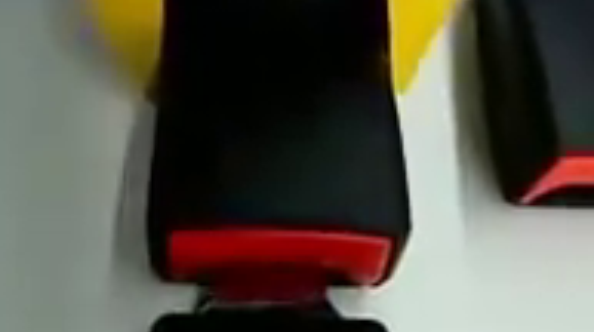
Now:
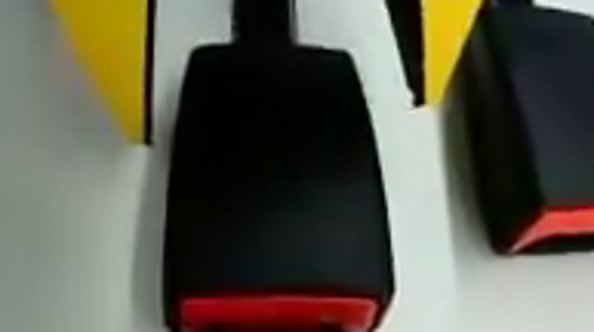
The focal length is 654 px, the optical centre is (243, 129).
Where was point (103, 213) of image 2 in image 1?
[91, 148]
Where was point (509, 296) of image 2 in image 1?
[520, 251]
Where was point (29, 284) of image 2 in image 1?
[9, 221]
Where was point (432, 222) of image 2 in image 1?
[442, 169]
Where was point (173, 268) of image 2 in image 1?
[160, 199]
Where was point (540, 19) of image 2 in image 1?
out of view
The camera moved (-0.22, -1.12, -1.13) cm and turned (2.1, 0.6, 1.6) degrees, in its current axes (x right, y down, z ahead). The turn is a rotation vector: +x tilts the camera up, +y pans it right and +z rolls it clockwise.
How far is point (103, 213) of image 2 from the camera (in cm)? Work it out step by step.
Match in image 1: (91, 148)
Lens distortion: small
Without the rotation = (91, 148) rotated by (-2.1, -0.6, -1.6) degrees = (84, 176)
Disparity in y = 176 - 213 = -37 px
Pixels from centre = 176 - 129 = 47 px
Depth = (focal length * move down - pixels from centre * move ahead) / disparity = (654 * (-1.12) - 47 * (-1.13)) / (-37) = (-732.48 - (-53.11)) / (-37) = -679.37 / (-37) = 18.4 cm
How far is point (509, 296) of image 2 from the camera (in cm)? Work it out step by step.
Match in image 1: (520, 251)
Lens distortion: too large to triangulate
Estimated depth: about 16.9 cm
